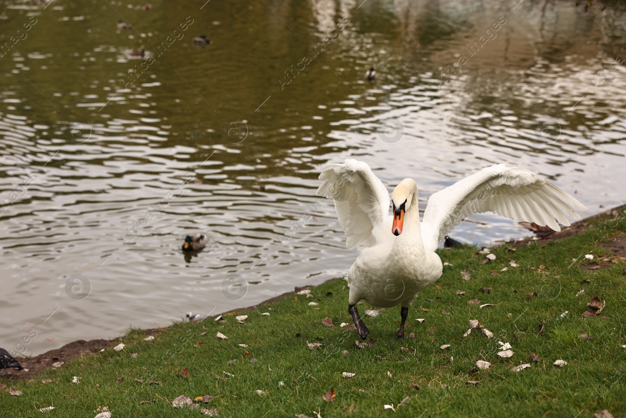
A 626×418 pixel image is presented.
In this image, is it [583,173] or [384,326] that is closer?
[384,326]

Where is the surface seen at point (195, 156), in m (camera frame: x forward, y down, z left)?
(18.12, -1.79, 4.02)

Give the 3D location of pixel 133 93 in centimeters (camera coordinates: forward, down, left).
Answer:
(2434, -528, 821)

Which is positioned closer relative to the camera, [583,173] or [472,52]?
[583,173]

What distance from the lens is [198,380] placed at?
21.7ft

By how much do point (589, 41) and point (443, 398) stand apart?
41459 mm

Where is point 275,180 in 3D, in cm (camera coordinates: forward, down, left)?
(1661, -88, 117)

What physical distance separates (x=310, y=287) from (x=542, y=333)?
18.4 ft

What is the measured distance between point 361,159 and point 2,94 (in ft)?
52.5

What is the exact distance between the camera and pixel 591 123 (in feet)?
73.3

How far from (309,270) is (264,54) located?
2125 cm

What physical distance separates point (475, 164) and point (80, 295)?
1255cm

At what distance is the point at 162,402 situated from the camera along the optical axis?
5996mm

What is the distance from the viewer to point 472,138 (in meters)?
20.4

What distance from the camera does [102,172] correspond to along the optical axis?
55.3ft

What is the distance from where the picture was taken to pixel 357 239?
795cm

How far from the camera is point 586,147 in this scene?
19641mm

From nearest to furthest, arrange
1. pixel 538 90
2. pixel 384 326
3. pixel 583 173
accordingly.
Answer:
pixel 384 326 < pixel 583 173 < pixel 538 90

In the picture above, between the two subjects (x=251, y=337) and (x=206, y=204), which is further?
(x=206, y=204)

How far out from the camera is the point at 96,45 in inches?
1242

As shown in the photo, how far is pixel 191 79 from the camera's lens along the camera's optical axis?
85.1ft

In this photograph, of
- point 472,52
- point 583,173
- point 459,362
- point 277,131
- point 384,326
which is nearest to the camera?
point 459,362

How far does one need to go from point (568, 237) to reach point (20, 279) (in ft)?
38.4
